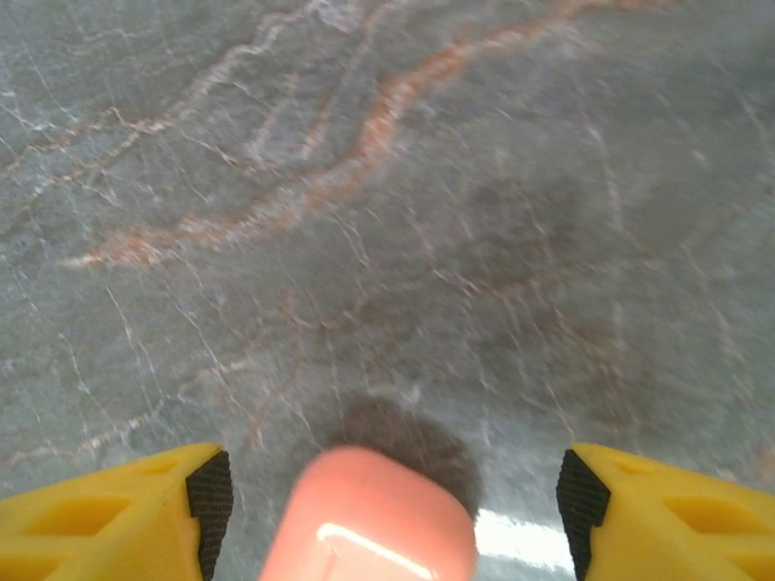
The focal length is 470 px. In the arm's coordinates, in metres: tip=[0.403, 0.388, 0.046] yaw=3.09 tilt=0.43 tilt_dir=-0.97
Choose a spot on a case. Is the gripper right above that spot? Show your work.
Case: pixel (369, 522)
Where the gripper would land: (419, 420)
Offset right in the image ~ -0.006 m
Offset up in the image ~ -0.015 m
Image right, in the arm's axes = (cos(yaw), sin(yaw)) = (cos(3.09), sin(3.09)) = (-0.999, 0.052)
Image up, in the arm's axes = (-sin(yaw), cos(yaw)) = (-0.052, -0.999)
Move = offset right * image right + offset up * image up = -0.006 * (-0.999, 0.052) + (-0.015) * (-0.052, -0.999) = (0.007, 0.015) m
Goal = tip + move = (0.403, 0.388) + (0.007, 0.015) = (0.410, 0.403) m
Distance to move = sqrt(0.007**2 + 0.015**2) = 0.017 m
Lined up (within 0.02 m)? 0.017 < 0.02, so yes
